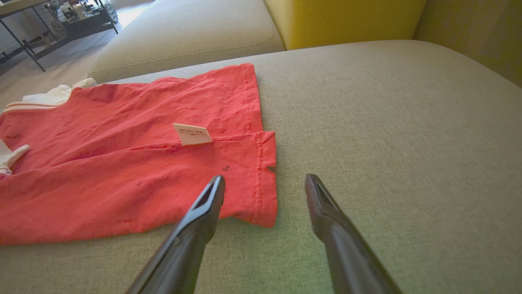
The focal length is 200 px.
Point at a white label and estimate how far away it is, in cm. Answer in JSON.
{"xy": [192, 134], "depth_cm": 18.2}
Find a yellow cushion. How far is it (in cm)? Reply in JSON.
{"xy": [347, 21], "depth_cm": 44.8}
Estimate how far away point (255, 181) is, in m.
0.163
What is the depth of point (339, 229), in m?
0.074
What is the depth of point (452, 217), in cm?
14.5
